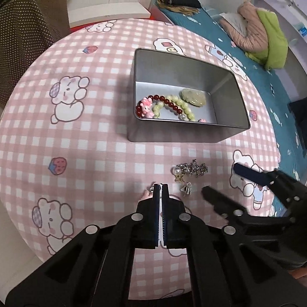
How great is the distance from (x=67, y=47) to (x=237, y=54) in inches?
46.33

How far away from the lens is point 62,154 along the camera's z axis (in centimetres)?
15.3

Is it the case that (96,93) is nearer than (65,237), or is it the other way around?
(65,237)

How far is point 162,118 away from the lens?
194 millimetres

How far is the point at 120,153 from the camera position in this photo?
0.173 metres

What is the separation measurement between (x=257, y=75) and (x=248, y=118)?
113.8 centimetres

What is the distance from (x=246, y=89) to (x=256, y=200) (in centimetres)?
25.0

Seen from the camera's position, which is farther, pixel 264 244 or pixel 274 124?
pixel 274 124

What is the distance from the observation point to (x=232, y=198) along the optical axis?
0.201m

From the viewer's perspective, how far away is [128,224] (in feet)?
0.233

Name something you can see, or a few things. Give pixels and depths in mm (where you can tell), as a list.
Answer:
- metal tin (183, 137): 173 mm
- table (89, 141): 165 mm
- pale jade pendant (193, 97): 205 mm
- red-and-green bead bracelet (166, 106)

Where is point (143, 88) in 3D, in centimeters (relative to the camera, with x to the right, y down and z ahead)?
(-1.5, -9.5, 19.6)

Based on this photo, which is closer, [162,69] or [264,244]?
[264,244]

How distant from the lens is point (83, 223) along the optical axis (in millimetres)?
144

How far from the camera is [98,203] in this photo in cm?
15.5

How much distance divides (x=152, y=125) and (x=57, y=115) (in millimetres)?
134

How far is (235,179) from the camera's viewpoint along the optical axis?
0.209 metres

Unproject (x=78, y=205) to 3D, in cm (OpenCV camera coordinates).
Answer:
(-8.9, 6.1, 14.8)
